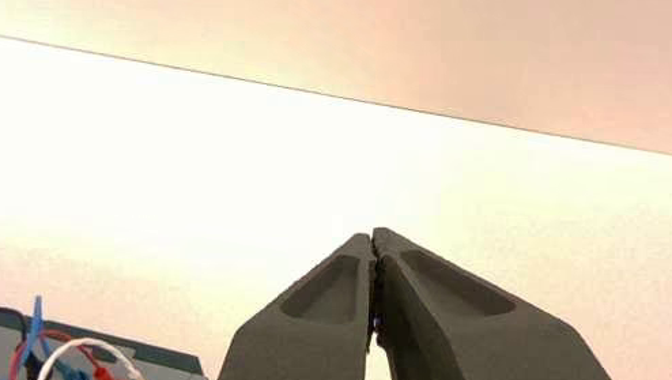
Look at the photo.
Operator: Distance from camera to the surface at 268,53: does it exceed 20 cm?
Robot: Yes.
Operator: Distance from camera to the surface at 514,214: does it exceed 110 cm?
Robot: No.
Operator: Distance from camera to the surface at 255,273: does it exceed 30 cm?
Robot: Yes.
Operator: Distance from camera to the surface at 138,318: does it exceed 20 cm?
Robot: Yes.
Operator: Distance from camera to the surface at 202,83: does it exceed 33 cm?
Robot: Yes.
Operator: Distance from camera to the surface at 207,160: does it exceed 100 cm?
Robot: No.
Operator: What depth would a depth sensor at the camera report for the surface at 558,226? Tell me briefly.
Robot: Seen from the camera, the surface at 558,226 lies at a depth of 52.4 cm.
